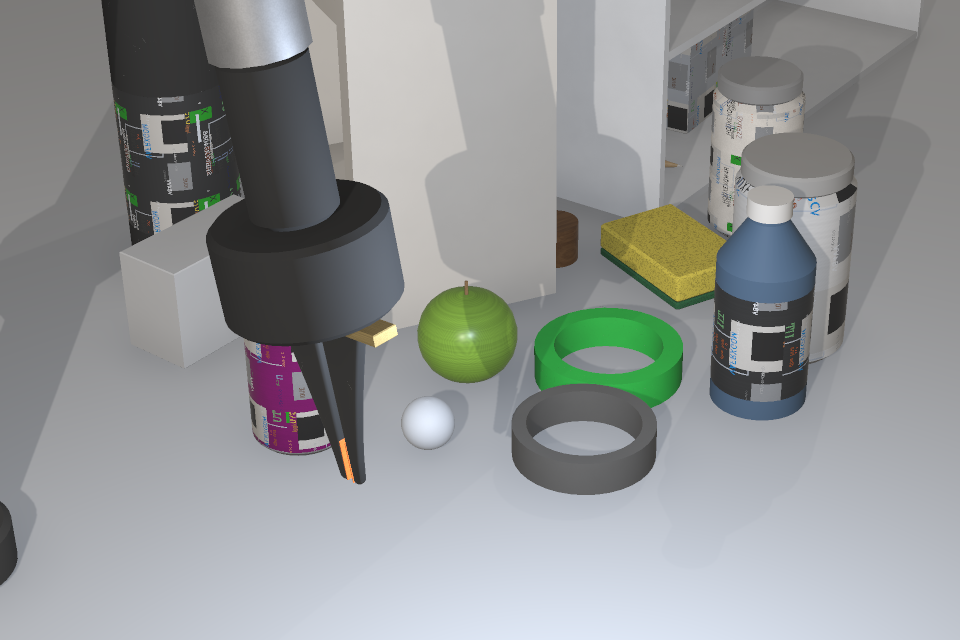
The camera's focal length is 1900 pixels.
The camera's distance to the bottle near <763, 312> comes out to 124cm.
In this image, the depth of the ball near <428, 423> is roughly 124cm.
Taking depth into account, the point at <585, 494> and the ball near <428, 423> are 11cm apart.
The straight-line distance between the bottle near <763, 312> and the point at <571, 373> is 14cm.
